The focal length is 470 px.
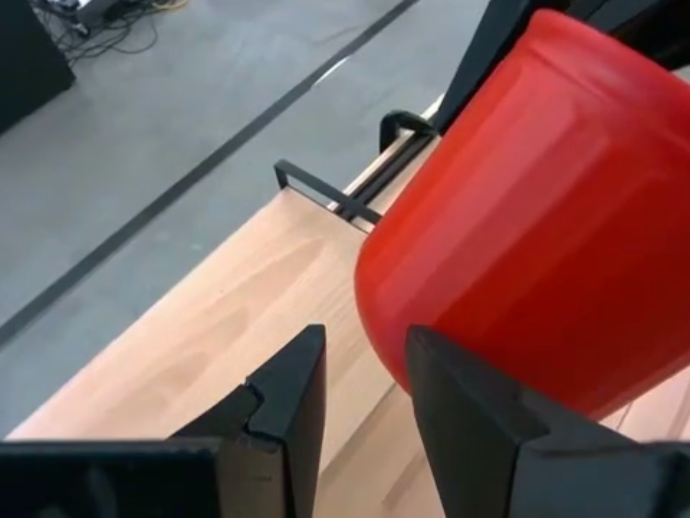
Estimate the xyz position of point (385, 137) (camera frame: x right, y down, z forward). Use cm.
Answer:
(5.9, -17.6, 67.9)

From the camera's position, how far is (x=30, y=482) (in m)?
0.034

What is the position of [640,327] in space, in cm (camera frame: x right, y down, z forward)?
(5.3, 1.2, 8.5)

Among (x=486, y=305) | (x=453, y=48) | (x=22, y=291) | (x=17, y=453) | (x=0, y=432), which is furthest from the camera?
(x=453, y=48)

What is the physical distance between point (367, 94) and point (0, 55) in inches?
60.52

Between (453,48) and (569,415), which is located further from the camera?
(453,48)

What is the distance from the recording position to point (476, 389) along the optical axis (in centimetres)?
7.3

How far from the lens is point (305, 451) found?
0.235 feet

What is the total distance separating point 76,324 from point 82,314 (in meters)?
0.037

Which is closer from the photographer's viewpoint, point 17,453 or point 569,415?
point 17,453

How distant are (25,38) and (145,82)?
1.636 feet

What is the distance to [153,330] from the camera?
370 mm

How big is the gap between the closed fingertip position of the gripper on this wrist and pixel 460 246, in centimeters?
3.2

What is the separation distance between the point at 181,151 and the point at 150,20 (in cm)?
115.2

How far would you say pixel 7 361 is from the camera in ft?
4.631

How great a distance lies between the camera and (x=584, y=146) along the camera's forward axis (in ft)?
0.261

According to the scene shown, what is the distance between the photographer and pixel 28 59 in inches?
77.09

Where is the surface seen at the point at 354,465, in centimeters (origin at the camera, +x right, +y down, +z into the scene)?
(0.9, 19.6, 44.0)

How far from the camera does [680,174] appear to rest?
0.237ft

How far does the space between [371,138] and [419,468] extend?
5.084 feet

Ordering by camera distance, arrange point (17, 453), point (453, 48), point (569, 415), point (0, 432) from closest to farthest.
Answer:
point (17, 453) < point (569, 415) < point (0, 432) < point (453, 48)

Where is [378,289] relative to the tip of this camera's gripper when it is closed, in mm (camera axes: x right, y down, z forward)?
(3, -13, 5)

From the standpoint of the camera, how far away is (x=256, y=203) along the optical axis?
5.553 ft

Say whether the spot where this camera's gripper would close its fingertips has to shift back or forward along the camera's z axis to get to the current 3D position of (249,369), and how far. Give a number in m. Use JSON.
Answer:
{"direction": "forward", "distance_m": 0.234}

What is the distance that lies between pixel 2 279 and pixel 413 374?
194.5 cm

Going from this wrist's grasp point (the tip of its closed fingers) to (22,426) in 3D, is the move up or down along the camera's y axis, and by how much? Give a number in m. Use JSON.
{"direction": "down", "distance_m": 0.105}

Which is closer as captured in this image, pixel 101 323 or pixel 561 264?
pixel 561 264
